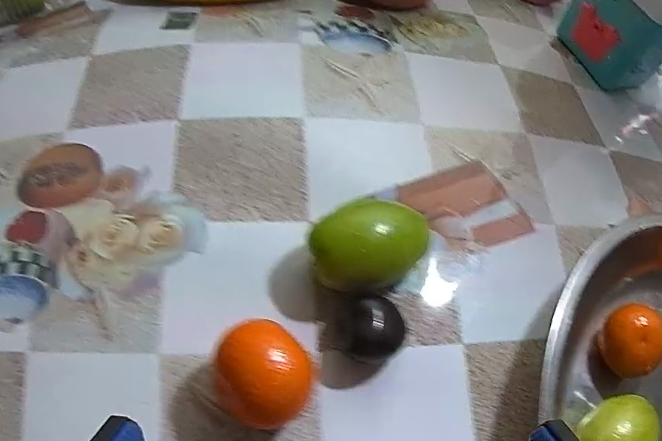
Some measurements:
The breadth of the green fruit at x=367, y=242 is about 2.0 inches.
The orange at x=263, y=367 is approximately 1.4 inches in width.
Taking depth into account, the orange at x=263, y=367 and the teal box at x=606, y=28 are 12.8 inches apart.
